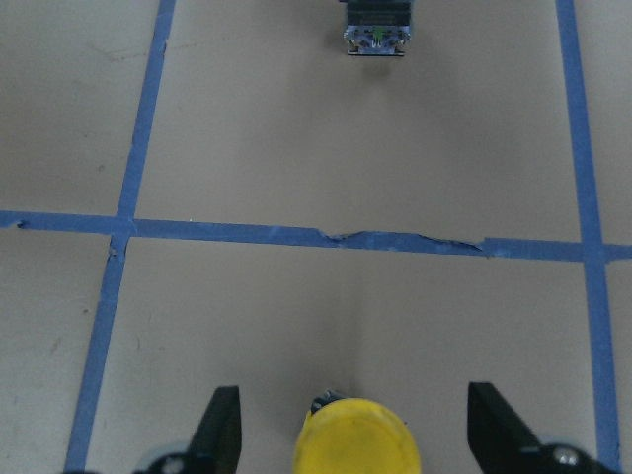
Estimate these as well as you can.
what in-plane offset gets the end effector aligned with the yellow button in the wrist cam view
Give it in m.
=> Right by 0.002 m / down by 0.024 m
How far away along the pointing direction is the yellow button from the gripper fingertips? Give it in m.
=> About 0.010 m
